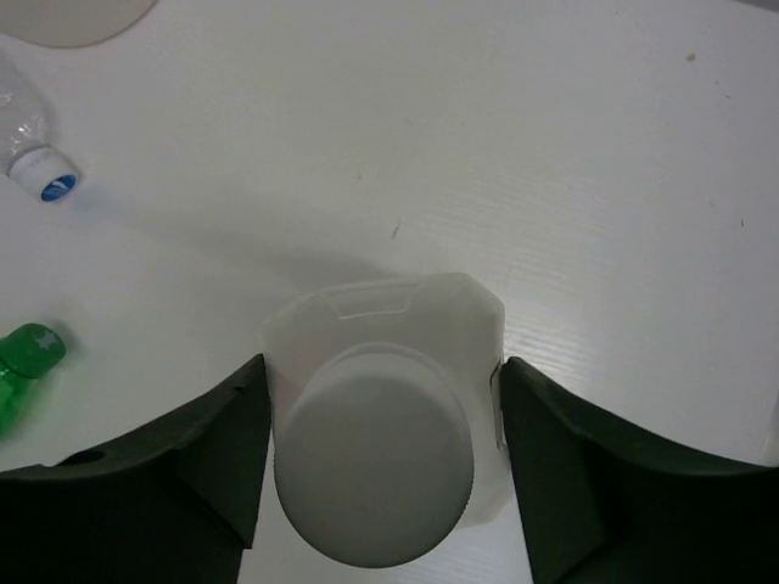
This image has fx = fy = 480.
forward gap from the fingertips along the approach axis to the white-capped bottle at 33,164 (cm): 18
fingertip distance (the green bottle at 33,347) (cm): 26
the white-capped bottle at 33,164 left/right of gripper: left
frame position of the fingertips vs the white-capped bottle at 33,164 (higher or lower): lower
